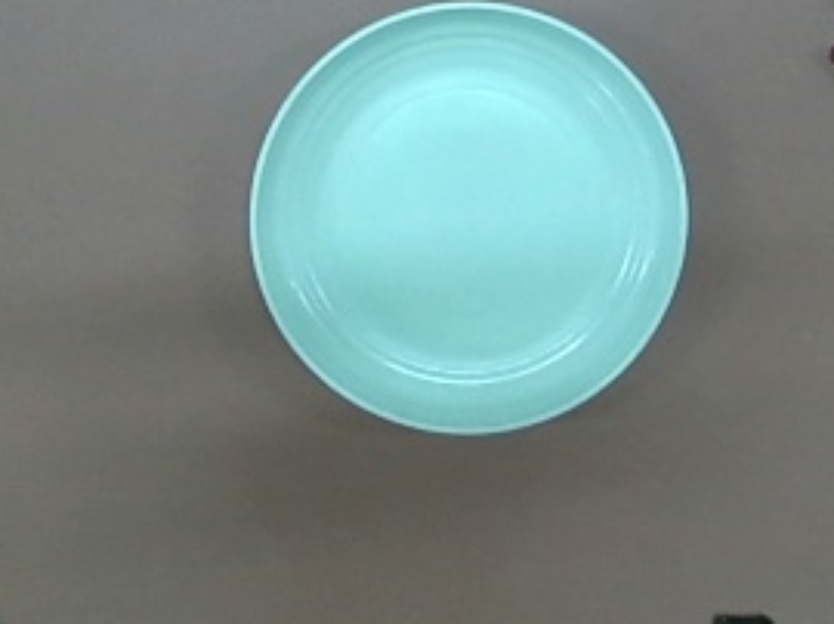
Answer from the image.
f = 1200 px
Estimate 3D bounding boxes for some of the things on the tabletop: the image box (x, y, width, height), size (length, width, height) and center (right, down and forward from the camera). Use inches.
- mint green plate: [250, 3, 439, 433]; [7.6, 7.6, 0.9]; [0.9, -1.7, 21.7] in

